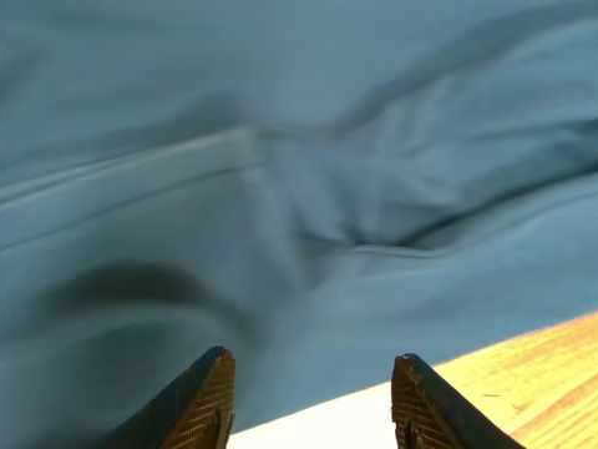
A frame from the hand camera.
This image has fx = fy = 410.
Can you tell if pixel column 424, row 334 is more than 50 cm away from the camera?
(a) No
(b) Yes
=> a
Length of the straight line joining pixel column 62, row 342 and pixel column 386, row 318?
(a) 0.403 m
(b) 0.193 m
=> b
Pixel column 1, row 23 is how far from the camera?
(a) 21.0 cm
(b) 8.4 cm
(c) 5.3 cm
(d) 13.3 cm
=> a
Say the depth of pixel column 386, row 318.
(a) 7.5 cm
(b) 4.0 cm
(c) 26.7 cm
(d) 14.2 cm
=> c
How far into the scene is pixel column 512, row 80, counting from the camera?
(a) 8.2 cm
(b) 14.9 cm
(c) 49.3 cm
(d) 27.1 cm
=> d
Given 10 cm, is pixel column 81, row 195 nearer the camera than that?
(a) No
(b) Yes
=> a
